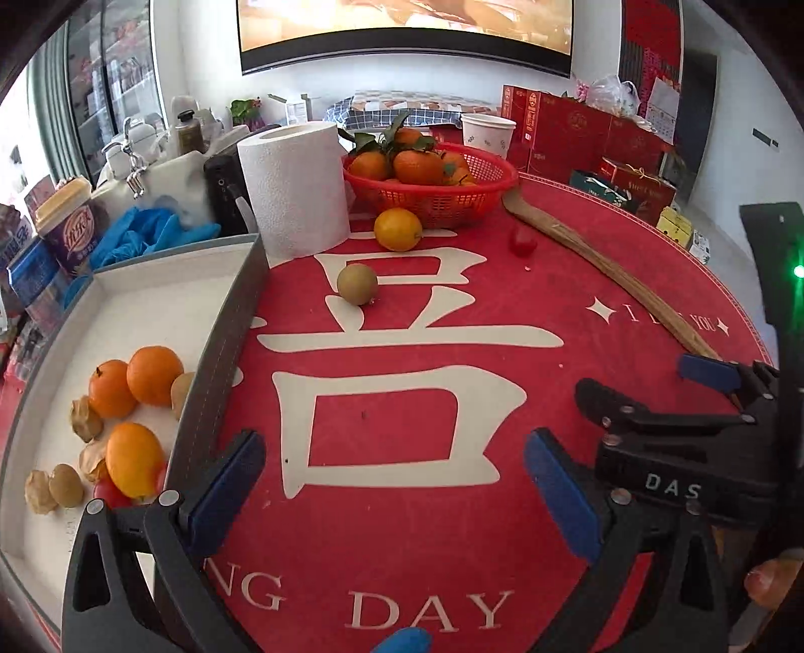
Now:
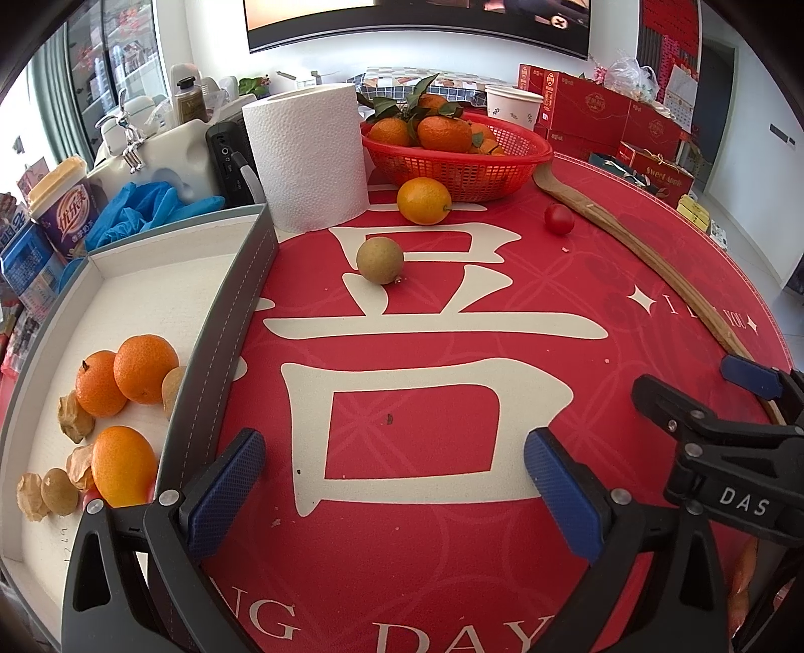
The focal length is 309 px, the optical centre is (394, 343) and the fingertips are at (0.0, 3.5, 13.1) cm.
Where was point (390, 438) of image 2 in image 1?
[363, 433]
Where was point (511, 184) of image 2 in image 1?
[479, 210]
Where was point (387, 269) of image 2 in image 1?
[363, 292]
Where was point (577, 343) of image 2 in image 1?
[532, 351]
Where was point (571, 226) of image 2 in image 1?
[534, 247]
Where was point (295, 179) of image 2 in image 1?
[284, 211]
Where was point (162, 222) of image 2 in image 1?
[163, 246]
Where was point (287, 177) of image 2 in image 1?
[277, 209]
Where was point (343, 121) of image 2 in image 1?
[327, 158]
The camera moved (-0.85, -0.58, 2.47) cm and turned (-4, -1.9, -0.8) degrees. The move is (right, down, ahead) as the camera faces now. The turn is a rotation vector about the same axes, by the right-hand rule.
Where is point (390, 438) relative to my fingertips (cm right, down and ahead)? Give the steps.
Match in image 1: (363, 433)
Lens distortion: small
With the camera's turn undone = (363, 433) rotated by (4, 1.9, 0.8) degrees = (373, 409)
Disparity in y = 409 - 438 = -29 px
Pixels from centre = 409 - 343 = 66 px
Depth = (focal length × move down - pixels from centre × move ahead) / disparity = (309 × (-0.58) - 66 × 2.47) / (-29) = (-179.22 - 163.02) / (-29) = -342.24 / (-29) = 11.8 cm
Right of the camera ≈ -0.2 cm
Down from the camera ≈ 3.8 cm
Offset = (right, down, depth) - fingertips = (-0.2, 3.8, 11.8) - (0.0, 3.5, 13.1) = (-0.2, 0.3, -1.3) cm
Would the fingertips close on that exact spot? yes
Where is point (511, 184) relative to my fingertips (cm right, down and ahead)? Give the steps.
Match in image 1: (479, 210)
Lens distortion: too large to triangulate
Depth ≈ 19.9 cm
Right of the camera ≈ 8.9 cm
Down from the camera ≈ -12.0 cm
Offset = (right, down, depth) - fingertips = (8.9, -12.0, 19.9) - (0.0, 3.5, 13.1) = (8.9, -15.5, 6.8) cm
Would the fingertips close on that exact spot? no
